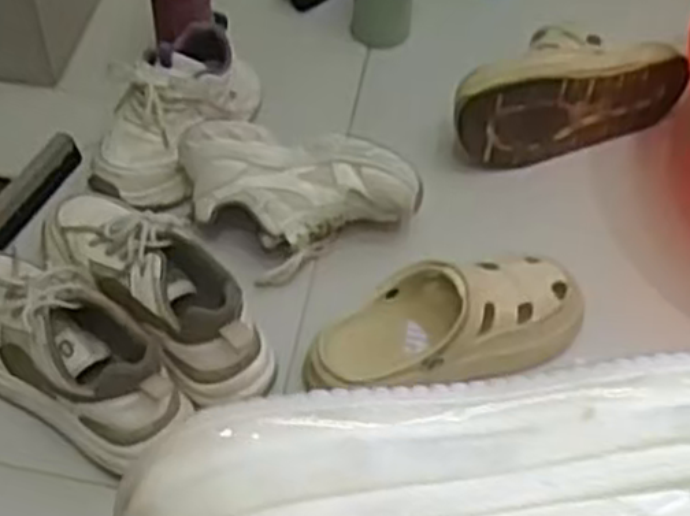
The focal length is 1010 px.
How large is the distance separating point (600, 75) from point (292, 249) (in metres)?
0.36

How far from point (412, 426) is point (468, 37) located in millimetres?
991

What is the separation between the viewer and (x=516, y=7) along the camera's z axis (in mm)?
1256

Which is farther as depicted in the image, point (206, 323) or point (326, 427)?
point (206, 323)

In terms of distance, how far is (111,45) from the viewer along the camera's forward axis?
1.19m

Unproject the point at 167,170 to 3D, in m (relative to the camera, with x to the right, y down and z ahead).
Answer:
(-0.179, -0.087, 1.018)

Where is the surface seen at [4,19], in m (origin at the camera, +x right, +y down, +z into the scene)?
(-0.368, -0.256, 1.094)

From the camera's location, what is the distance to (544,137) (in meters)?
1.08

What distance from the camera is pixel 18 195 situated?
102.2cm

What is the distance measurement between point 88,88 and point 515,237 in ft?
1.68

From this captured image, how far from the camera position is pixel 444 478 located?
273 millimetres

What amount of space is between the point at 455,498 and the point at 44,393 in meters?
0.64

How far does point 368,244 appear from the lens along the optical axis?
1.02 metres

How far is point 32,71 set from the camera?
1.15 meters

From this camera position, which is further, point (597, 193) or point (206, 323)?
point (597, 193)

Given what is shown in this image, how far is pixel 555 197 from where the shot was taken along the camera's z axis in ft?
3.59

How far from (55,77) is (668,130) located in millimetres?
681

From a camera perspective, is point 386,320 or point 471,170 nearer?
point 386,320

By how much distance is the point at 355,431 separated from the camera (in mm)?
278

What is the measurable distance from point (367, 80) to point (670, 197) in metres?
0.35

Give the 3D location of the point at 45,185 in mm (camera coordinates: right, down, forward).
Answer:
(-312, -75, 1044)

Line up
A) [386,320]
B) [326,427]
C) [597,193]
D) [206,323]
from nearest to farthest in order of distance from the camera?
[326,427] < [206,323] < [386,320] < [597,193]

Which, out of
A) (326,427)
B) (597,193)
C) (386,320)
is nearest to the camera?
(326,427)
